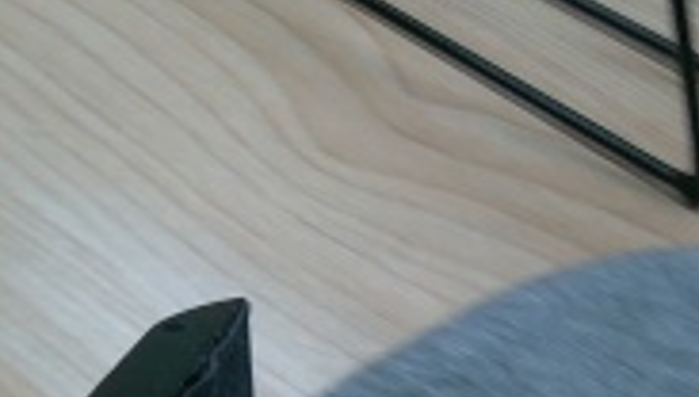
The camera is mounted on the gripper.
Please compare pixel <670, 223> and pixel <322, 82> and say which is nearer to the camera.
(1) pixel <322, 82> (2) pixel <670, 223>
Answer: 2
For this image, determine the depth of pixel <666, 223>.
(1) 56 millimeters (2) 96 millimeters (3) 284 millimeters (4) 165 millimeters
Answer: 4
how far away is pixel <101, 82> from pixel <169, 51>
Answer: 17 millimeters
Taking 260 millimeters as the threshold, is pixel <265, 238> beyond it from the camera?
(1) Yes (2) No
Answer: 2
